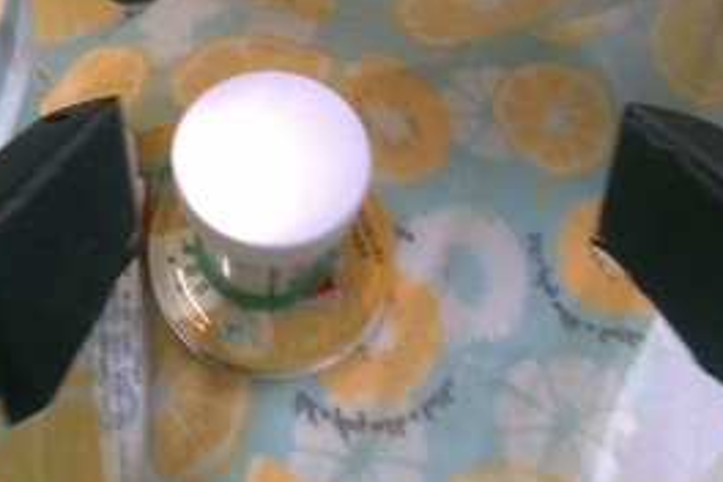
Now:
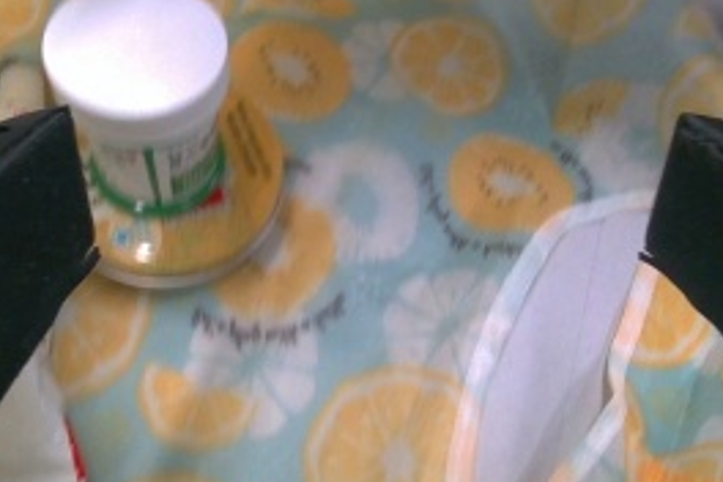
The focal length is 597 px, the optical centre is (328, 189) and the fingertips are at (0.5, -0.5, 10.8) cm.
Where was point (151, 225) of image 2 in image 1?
[261, 317]
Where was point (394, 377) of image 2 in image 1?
[509, 478]
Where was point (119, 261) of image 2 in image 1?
[226, 350]
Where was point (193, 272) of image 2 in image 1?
[303, 366]
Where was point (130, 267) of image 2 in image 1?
[237, 356]
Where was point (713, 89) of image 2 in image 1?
out of view
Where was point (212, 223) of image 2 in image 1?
[323, 313]
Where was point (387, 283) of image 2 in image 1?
[496, 366]
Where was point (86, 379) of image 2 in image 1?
[189, 470]
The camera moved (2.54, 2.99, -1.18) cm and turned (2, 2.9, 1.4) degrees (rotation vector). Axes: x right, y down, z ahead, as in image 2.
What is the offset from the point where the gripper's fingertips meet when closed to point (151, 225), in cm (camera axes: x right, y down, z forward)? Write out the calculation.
In image 1: (261, 317)
Lens distortion: small
Without the rotation = (261, 317) rotated by (-2, -2.9, -1.4) degrees = (233, 342)
Parallax in y = 342 - 225 = 117 px
Pixels from centre = 342 - 189 = 153 px
Depth = (focal length * move down - pixels from centre * move ahead) / parallax = (597 * 2.99 - 153 * (-1.18)) / 117 = (1785.03 - (-180.54)) / 117 = 1965.57 / 117 = 16.8 cm
Right of the camera = (x - centre x) * depth / focal length = (151 - 328) * 16.8 / 597 = -5.0 cm
Down from the camera = (y - centre y) * depth / focal length = (225 - 189) * 16.8 / 597 = 1.0 cm
From the fingertips = (right, down, depth) - fingertips = (-5.0, 1.0, 16.8) - (0.5, -0.5, 10.8) = (-5.5, 1.5, 6.0) cm
If I closed now, would that point be between the fingertips? no
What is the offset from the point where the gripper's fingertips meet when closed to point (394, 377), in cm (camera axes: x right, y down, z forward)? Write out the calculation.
In image 1: (509, 478)
Lens distortion: small
Without the rotation = (509, 478) rotated by (-2, -2.9, -1.4) degrees = (487, 496)
Parallax in y = 496 - 377 = 119 px
Pixels from centre = 496 - 189 = 307 px
Depth = (focal length * move down - pixels from centre * move ahead) / parallax = (597 * 2.99 - 307 * (-1.18)) / 119 = (1785.03 - (-362.26)) / 119 = 2147.29 / 119 = 18.0 cm
Right of the camera = (x - centre x) * depth / focal length = (394 - 328) * 18.0 / 597 = 2.0 cm
Down from the camera = (y - centre y) * depth / focal length = (377 - 189) * 18.0 / 597 = 5.7 cm
From the fingertips = (right, down, depth) - fingertips = (2.0, 5.7, 18.0) - (0.5, -0.5, 10.8) = (1.5, 6.2, 7.2) cm
If I closed now, would that point be between the fingertips? no
